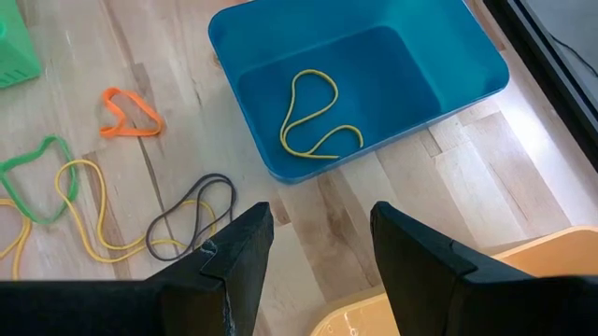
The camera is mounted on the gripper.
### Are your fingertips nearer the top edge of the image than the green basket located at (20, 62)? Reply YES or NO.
NO

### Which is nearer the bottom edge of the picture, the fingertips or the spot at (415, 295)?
the spot at (415, 295)

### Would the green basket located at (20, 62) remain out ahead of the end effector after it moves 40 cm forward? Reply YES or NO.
NO

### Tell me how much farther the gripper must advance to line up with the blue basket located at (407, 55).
approximately 20.6 cm

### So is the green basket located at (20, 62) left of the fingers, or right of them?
left

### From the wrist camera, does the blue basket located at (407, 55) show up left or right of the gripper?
right

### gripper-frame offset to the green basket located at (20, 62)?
left by 21.8 cm, up by 4.9 cm, forward by 14.2 cm

